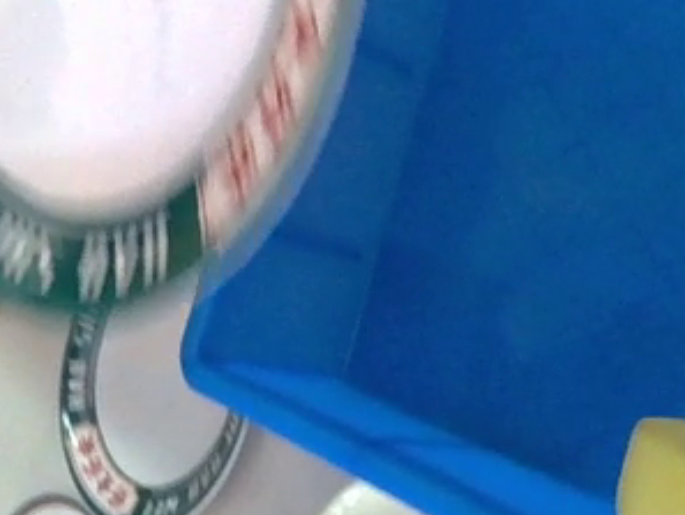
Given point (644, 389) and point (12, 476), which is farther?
point (12, 476)

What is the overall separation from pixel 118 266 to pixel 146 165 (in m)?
0.024

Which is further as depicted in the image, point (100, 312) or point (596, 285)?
point (596, 285)

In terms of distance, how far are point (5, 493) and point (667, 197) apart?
1.609 ft

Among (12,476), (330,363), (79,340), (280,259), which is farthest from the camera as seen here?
(12,476)

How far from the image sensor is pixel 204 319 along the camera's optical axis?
1.278 ft

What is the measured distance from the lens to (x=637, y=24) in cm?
38.6

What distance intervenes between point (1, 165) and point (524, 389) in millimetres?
243

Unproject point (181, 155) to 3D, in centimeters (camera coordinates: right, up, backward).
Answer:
(-3.5, 2.2, -19.3)

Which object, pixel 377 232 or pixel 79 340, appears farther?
pixel 79 340

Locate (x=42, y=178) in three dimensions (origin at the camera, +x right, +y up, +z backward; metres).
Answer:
(-0.076, 0.019, -0.222)

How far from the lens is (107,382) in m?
0.578

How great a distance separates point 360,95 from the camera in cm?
42.4

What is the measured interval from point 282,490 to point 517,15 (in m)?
0.259

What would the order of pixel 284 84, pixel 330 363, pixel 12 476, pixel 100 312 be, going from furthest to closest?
pixel 12 476
pixel 330 363
pixel 100 312
pixel 284 84

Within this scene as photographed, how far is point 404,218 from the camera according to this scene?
44.7 cm

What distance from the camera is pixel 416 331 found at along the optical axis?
431mm

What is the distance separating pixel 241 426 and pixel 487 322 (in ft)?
0.489

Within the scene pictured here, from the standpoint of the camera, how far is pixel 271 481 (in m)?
0.479

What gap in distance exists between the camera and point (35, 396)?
638 mm

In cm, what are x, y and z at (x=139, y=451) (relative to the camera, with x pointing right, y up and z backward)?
(-12.1, -11.4, -54.3)

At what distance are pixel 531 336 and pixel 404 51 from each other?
0.472ft

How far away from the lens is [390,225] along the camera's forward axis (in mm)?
451
